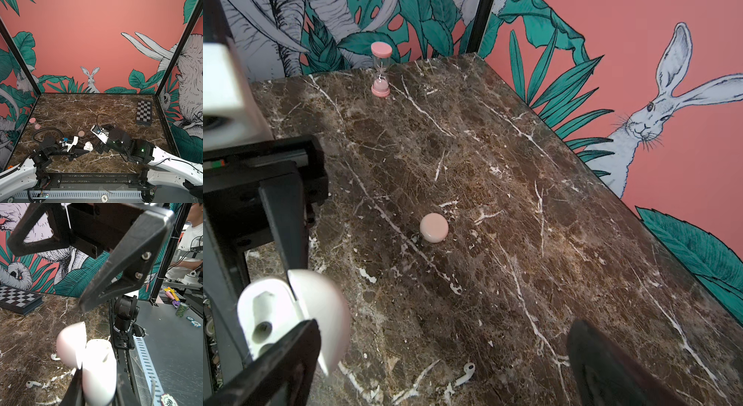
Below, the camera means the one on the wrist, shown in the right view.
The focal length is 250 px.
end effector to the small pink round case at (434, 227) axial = 11.3 inches
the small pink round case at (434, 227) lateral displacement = left 0.4 inches
